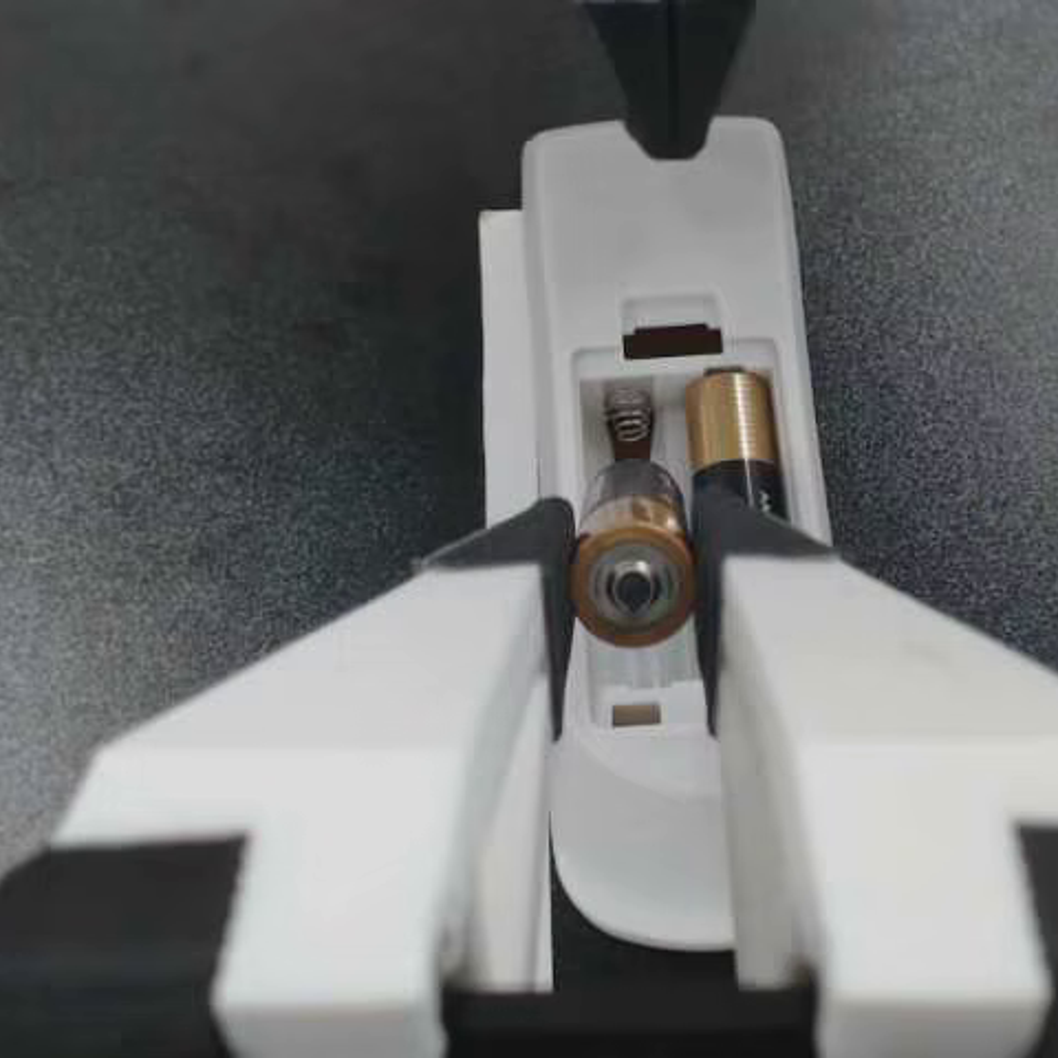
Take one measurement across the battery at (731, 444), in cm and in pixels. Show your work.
Actual size ≈ 1.3 cm
Endpoints: (691, 450), (776, 439)
Apparent size = √((776 - 691)² + (450 - 439)²) = 86 px
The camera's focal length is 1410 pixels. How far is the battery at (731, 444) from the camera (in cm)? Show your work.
Distance from the camera = focal length · actual size / apparent size = 1410 · 1.3 / 86 = 21.3 cm
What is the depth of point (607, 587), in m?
0.125
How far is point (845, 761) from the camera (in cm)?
6.6
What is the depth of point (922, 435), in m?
0.243
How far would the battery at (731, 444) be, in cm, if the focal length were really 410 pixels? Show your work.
Distance from the camera = focal length · actual size / apparent size = 410 · 1.3 / 86 = 6.2 cm
